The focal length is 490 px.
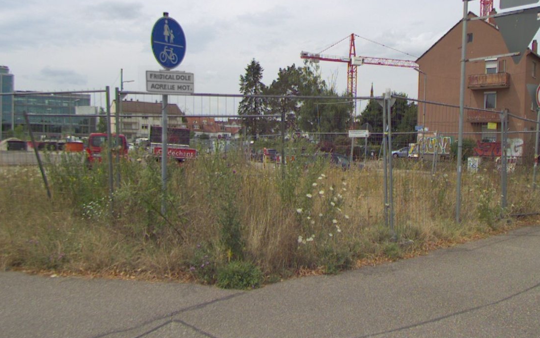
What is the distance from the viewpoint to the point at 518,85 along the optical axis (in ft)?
130

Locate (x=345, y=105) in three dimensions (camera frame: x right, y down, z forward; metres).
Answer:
(9.59, -7.69, 61.79)

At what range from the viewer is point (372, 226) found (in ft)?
20.8

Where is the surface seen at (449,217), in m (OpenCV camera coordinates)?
(2.77, 0.72, 7.47)

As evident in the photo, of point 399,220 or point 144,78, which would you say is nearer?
point 144,78

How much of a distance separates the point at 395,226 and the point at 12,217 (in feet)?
16.0

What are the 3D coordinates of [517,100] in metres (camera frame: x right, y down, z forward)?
(20.41, -5.48, 39.67)

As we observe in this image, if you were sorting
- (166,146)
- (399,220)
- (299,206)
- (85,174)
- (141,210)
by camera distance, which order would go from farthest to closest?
(166,146), (399,220), (85,174), (299,206), (141,210)

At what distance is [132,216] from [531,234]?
6133 millimetres

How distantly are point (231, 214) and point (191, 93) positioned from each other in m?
1.77

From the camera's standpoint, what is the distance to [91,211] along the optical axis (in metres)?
6.31

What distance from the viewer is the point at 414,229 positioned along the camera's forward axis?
22.0 ft

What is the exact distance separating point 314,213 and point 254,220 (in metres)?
0.81

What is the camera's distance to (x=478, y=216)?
796 centimetres

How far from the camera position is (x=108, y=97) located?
239 inches

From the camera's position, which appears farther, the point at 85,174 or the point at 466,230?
the point at 466,230

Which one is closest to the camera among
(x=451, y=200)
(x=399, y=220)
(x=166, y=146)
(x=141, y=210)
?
(x=141, y=210)

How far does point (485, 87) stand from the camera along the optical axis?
41.3m

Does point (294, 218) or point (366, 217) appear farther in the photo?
point (366, 217)

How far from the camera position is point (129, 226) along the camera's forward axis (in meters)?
5.86

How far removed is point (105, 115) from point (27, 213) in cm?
166

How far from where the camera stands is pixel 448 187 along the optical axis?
329 inches

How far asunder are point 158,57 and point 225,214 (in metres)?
2.14
